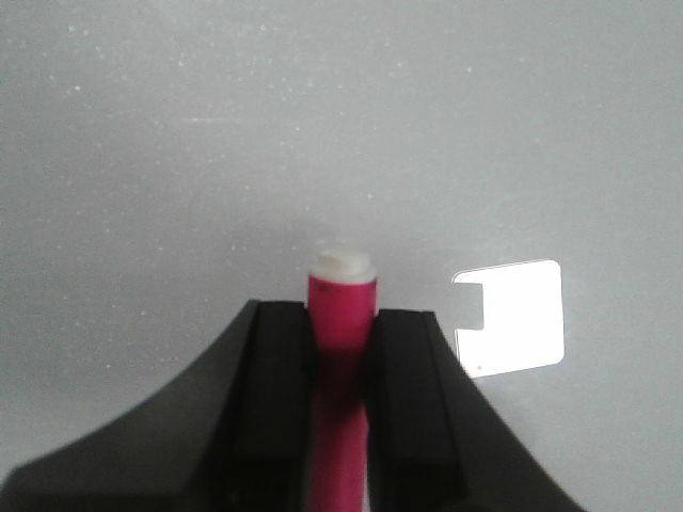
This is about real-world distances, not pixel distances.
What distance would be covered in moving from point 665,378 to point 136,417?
18.1 cm

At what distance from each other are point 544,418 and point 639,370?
1.46 inches

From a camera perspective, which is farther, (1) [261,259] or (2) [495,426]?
(1) [261,259]

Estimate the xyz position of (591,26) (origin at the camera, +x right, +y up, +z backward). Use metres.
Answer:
(0.076, 0.063, -0.162)

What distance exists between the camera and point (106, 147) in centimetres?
15.0

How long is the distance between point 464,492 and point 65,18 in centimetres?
15.0

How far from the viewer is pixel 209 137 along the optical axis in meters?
0.153

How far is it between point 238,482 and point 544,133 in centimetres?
13.6

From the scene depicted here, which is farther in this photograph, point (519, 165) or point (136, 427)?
point (519, 165)

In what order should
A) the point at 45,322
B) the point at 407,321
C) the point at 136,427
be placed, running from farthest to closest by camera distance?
1. the point at 45,322
2. the point at 407,321
3. the point at 136,427

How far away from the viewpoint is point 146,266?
0.517 ft

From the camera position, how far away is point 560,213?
170 mm

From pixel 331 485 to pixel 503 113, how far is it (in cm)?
11.6

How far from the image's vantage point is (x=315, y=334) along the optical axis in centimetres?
10.9

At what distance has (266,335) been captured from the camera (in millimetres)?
103

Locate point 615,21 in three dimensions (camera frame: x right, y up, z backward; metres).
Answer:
(0.084, 0.065, -0.163)

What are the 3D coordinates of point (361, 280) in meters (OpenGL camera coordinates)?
(0.004, -0.010, -0.107)

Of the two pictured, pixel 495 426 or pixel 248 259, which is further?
pixel 248 259

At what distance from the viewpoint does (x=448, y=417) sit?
82mm

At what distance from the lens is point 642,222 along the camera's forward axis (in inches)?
6.82

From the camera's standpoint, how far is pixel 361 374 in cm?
11.0

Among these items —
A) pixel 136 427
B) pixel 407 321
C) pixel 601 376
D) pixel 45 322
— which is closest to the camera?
pixel 136 427

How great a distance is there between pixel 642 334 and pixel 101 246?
7.01 inches
